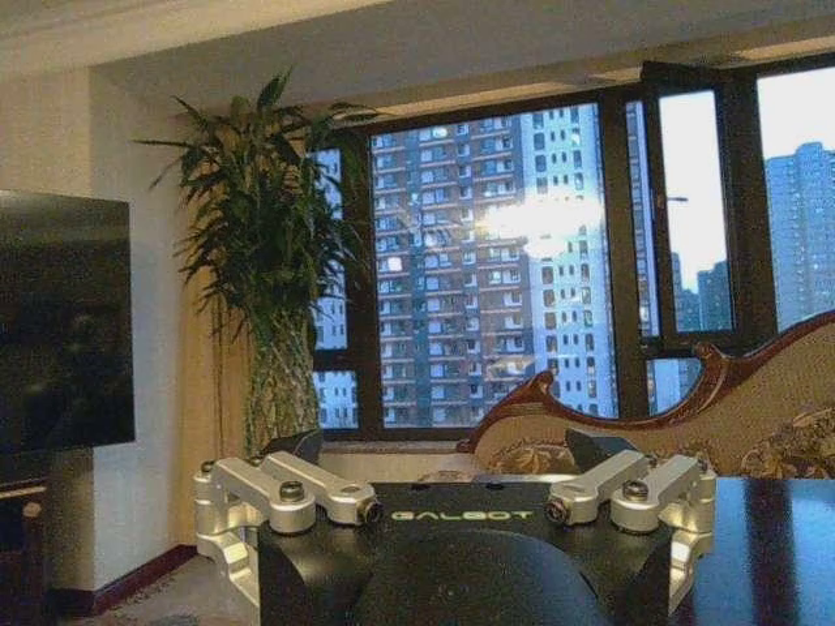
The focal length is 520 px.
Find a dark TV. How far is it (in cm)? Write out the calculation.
Pixel: (65, 327)
Opposite edges: (67, 197), (67, 447)
Size in pixels = 447 - 197 = 250 px
Real size ≈ 77.5 cm
Distance from the camera = focal length * real size / size in pixels = 520 * 77.5 / 250 = 161.2 cm
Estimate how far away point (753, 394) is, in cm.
158.2
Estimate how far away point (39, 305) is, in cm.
153.2
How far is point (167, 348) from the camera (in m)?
2.113
